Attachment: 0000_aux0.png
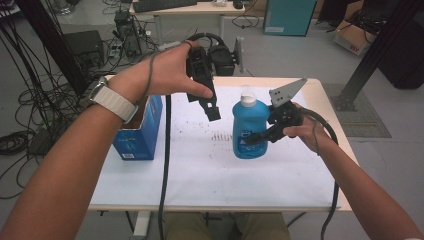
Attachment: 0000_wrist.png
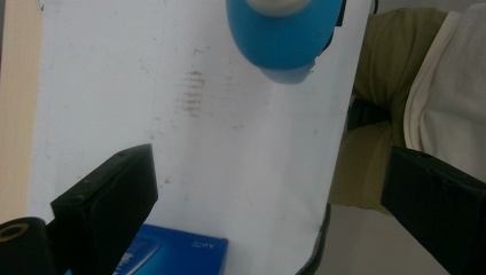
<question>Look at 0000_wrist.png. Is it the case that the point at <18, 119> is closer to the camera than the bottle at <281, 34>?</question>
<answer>no</answer>
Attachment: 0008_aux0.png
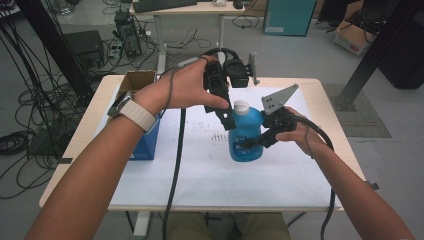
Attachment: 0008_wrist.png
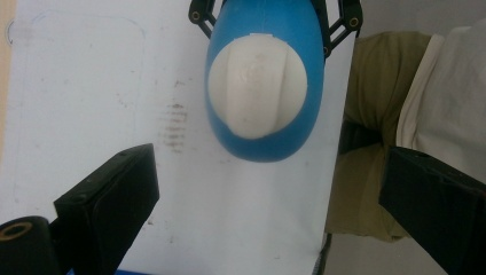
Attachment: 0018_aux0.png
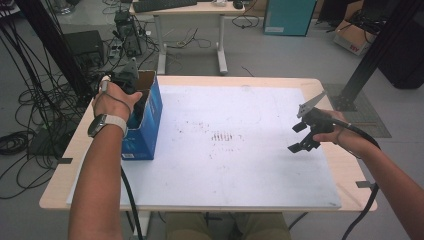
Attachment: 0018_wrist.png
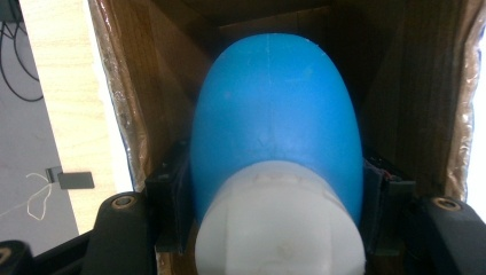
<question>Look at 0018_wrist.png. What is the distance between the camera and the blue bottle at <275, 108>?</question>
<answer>6.9 centimetres</answer>
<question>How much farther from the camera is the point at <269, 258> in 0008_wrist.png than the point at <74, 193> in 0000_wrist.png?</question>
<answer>30.8 centimetres</answer>
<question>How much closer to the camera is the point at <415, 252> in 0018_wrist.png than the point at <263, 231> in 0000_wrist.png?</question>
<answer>34.0 centimetres</answer>
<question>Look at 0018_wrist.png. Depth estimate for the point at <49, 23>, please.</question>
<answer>26.5 centimetres</answer>
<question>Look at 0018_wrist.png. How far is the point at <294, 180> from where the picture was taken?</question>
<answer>5.8 centimetres</answer>
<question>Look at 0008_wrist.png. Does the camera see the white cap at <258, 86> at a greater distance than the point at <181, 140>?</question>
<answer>no</answer>
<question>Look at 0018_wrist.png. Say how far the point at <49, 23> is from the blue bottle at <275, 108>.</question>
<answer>31.4 centimetres</answer>
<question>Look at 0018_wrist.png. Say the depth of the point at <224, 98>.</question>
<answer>7.4 centimetres</answer>
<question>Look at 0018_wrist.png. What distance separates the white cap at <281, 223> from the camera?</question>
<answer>5.1 centimetres</answer>
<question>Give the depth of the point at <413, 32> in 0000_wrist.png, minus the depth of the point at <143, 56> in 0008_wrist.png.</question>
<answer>8.7 centimetres</answer>
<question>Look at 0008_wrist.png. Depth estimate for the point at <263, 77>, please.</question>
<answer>7.5 centimetres</answer>
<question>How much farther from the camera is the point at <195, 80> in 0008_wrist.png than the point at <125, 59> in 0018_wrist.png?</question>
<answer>28.8 centimetres</answer>
